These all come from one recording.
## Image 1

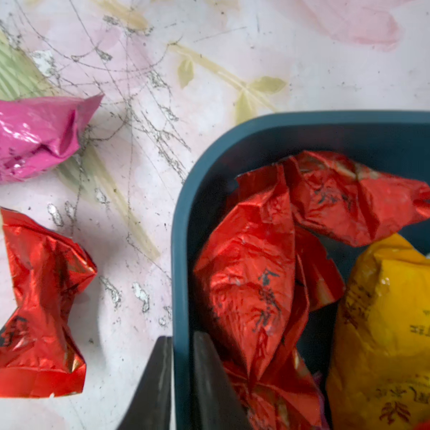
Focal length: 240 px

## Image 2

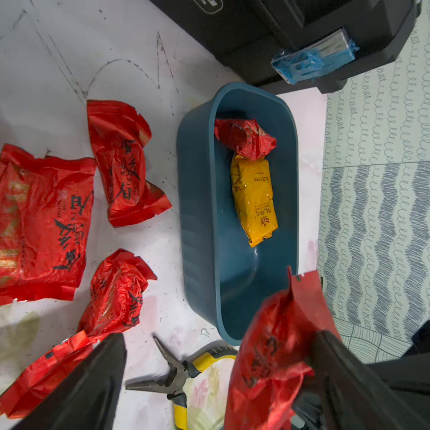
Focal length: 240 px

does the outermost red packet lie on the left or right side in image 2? left
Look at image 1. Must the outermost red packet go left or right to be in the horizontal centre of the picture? right
